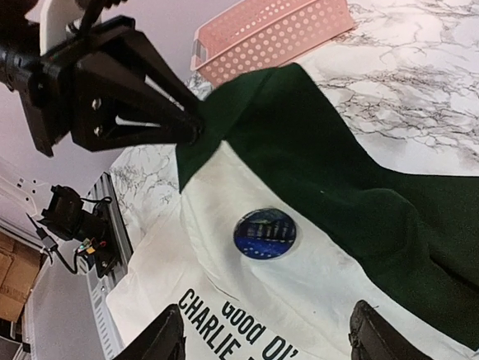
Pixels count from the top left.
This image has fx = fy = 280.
Input: As a diptych made by cutting this image in two, which panel shows the part of the garment at pixel (429, 246), left or right?
(A) right (B) left
Output: A
Input: Moving sideways at a steady speed, the garment at pixel (429, 246) would exit the picture quickest by heading which way, right or left?
(A) left (B) right
Output: B
